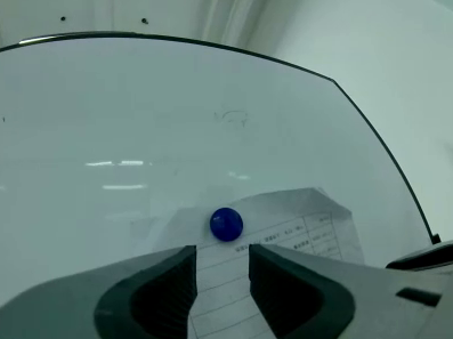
**Estimate the camera's range to the magnet.**
0.139 m or so.

**Ignore everything else; how wide is the magnet?**
Probably around 0.028 m.

